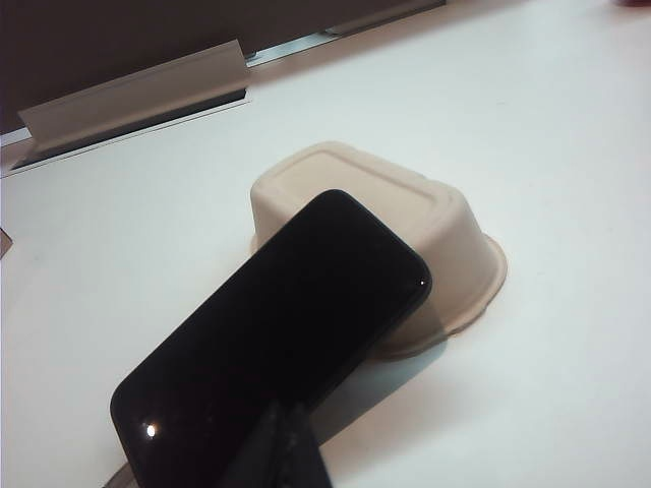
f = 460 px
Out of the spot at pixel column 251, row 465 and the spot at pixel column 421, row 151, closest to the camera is the spot at pixel column 251, row 465.
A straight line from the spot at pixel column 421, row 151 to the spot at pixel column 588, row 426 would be 25.7 centimeters long.
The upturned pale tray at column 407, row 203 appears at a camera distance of 25.4 centimeters.
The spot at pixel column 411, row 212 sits 24.7 centimeters from the camera.
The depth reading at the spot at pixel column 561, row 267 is 25.6 centimeters.
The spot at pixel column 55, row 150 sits 71.0 centimeters from the camera.
